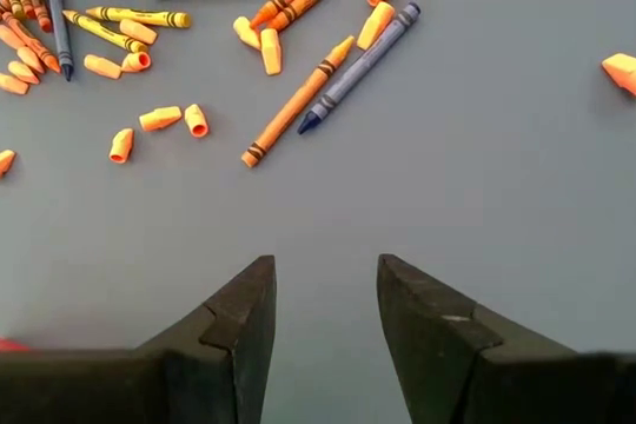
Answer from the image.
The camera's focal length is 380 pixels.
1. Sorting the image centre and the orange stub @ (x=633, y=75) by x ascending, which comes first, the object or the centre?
The centre.
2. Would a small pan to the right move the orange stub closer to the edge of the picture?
No.
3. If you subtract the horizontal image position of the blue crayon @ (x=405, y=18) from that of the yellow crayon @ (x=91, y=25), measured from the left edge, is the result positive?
No.
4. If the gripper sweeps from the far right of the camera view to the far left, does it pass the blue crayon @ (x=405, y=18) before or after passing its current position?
Before.
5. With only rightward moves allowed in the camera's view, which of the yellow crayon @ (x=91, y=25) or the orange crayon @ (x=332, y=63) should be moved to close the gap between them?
The yellow crayon.
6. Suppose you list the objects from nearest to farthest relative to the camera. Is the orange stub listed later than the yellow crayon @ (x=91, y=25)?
No.
